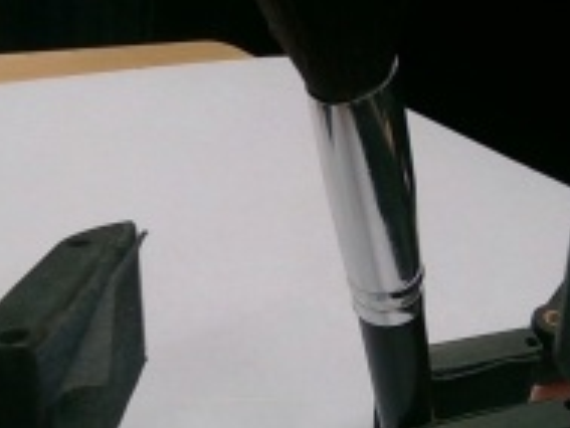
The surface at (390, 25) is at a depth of 7.6 centimetres.
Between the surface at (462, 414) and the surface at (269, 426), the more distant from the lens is the surface at (269, 426).
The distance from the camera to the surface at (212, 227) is 32.5 centimetres.
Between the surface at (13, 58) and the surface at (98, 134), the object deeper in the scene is the surface at (13, 58).
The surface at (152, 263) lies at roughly 28.9 centimetres from the camera.
